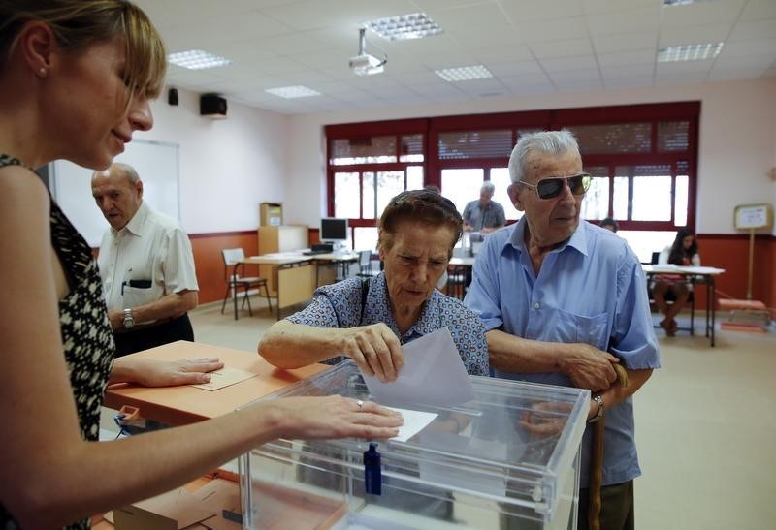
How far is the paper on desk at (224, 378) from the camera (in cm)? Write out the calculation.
Endpoints: (193, 386), (254, 373)
Physical size ≈ 13.4 cm
Apparent size = √((254 - 193)² + (386 - 373)²) = 62 px
Focal length ≈ 520 px
Distance from the camera = focal length · physical size / apparent size = 520 · 13.4 / 62 = 112.4 cm
